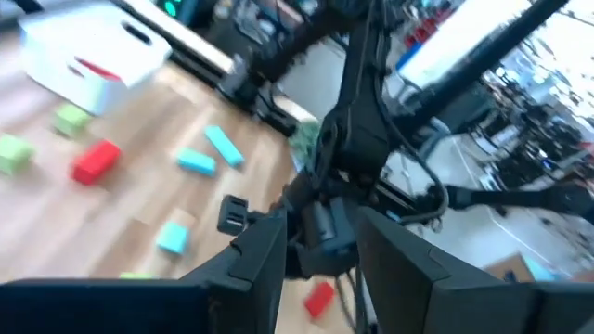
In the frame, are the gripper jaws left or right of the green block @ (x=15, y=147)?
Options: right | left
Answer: right
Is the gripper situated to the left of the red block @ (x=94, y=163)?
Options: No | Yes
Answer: No
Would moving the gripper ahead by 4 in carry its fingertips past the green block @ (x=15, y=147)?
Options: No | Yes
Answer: No
